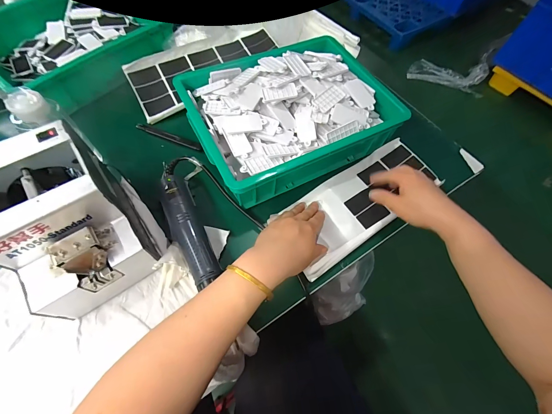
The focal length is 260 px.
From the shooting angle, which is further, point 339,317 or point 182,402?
point 339,317

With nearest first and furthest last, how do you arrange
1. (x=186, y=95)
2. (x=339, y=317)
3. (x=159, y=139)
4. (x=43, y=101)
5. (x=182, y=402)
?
1. (x=182, y=402)
2. (x=43, y=101)
3. (x=186, y=95)
4. (x=159, y=139)
5. (x=339, y=317)

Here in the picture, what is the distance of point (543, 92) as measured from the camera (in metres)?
1.452

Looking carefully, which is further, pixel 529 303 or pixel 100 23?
pixel 100 23

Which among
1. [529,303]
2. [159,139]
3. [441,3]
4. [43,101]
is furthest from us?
[441,3]

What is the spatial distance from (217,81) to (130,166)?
220mm

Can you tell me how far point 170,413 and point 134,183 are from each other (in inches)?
13.22

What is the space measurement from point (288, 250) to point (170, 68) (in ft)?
1.484

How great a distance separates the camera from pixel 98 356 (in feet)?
1.077

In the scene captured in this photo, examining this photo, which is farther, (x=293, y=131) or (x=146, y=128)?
(x=146, y=128)

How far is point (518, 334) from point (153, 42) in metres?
0.777

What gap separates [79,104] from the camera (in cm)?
49.3

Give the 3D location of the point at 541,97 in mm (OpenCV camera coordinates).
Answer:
(1503, -621, 1472)

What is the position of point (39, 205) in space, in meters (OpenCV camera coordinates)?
(-0.240, -0.001, 0.264)

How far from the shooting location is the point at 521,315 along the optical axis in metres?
0.301

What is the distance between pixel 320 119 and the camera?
437mm

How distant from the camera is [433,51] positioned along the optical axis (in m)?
1.868

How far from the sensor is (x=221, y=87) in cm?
47.5

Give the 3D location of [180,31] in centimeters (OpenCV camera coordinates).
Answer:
(-20.4, -37.6, 55.8)

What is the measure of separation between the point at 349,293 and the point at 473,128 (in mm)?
1560

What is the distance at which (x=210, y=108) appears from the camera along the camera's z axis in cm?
44.2

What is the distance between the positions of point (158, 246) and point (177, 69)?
1.194ft

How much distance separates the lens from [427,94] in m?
1.502
